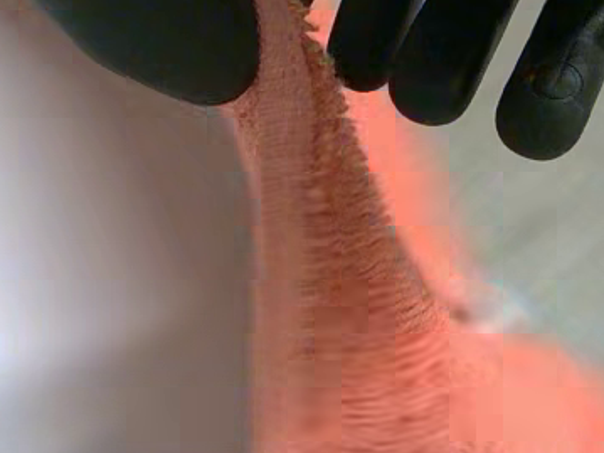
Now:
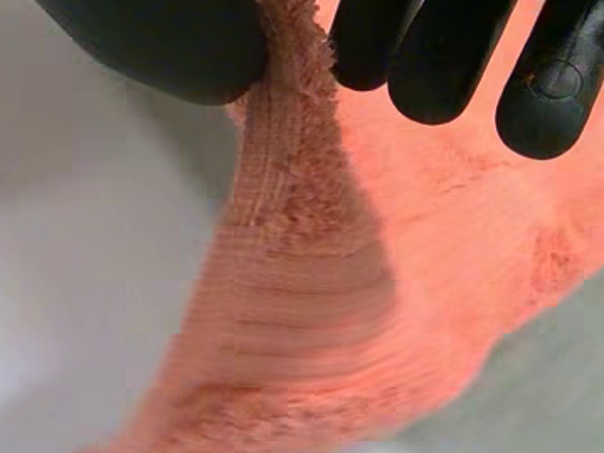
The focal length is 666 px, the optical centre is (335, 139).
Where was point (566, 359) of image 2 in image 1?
out of view
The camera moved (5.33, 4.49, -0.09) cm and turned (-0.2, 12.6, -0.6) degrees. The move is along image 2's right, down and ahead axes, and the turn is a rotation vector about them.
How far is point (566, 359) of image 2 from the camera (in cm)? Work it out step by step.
Match in image 1: out of view, so can't triangulate
Estimated depth ~ 56.4 cm
